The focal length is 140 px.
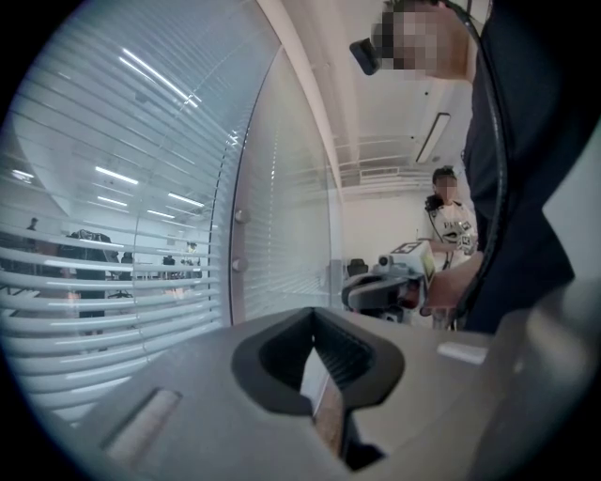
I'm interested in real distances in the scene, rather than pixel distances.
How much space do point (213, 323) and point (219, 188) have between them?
0.263m

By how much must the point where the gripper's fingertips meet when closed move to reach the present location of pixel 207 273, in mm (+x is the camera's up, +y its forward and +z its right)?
(-11, 112, -181)

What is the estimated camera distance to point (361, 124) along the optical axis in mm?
1916

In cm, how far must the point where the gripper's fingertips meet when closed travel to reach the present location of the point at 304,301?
59.1

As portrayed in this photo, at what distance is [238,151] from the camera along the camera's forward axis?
29.3 cm

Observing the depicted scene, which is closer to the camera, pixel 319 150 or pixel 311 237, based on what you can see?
pixel 311 237

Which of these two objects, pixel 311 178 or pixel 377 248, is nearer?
pixel 311 178

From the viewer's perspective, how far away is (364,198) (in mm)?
3225

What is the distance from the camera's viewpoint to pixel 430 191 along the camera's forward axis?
8.676 feet

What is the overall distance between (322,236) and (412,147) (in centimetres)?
282.7

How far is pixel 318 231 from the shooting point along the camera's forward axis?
936 millimetres

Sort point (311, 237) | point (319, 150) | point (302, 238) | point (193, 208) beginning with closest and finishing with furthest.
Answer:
point (193, 208) < point (302, 238) < point (311, 237) < point (319, 150)

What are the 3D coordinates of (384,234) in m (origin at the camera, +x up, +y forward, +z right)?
(0.082, 2.948, 1.803)

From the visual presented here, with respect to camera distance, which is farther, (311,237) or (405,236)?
(405,236)

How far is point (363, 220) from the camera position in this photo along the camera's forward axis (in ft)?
10.346

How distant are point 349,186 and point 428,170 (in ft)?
5.986

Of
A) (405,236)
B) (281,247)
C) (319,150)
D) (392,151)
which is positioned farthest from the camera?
(405,236)

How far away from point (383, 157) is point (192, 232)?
341.8 centimetres

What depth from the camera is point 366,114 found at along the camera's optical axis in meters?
1.701

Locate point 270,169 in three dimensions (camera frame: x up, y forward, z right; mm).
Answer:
(224, 431, -108)

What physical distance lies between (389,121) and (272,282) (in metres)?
2.854

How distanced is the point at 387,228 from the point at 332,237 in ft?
7.252

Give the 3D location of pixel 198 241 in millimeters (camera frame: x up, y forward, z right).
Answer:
(-7, 212, -181)

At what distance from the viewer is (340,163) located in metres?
2.884

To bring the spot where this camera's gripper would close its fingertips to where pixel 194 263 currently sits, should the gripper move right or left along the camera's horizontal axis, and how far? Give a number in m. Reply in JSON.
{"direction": "left", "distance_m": 0.191}

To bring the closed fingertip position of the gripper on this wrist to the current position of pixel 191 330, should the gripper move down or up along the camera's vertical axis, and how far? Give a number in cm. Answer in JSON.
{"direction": "down", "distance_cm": 10.0}

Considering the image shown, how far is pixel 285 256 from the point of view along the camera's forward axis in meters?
0.498
